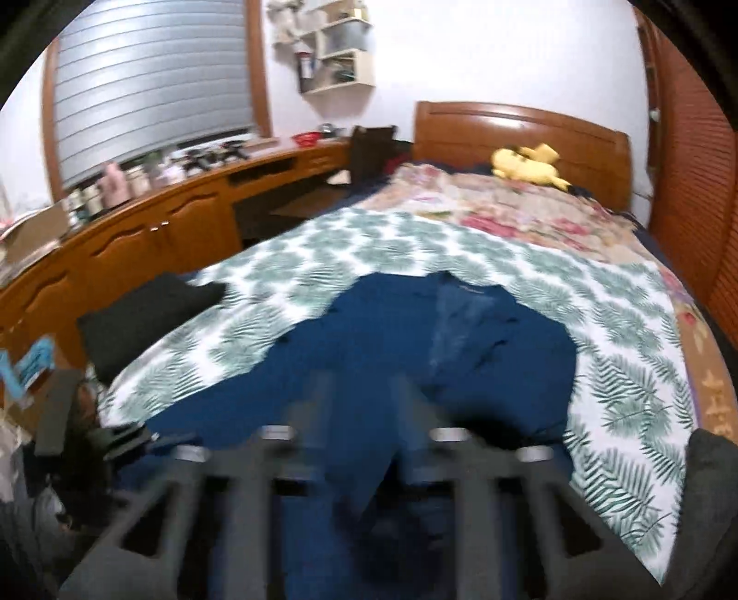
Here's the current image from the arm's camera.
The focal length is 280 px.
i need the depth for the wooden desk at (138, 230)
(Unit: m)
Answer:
Approx. 0.856 meters
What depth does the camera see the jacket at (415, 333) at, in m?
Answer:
Approx. 0.457 meters
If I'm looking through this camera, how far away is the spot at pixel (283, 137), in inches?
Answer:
Approx. 69.7 inches
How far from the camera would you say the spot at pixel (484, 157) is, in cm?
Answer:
Approx. 144.3 centimeters
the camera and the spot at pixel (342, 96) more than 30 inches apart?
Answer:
Yes
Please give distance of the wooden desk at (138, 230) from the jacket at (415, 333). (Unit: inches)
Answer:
Approx. 44.1 inches
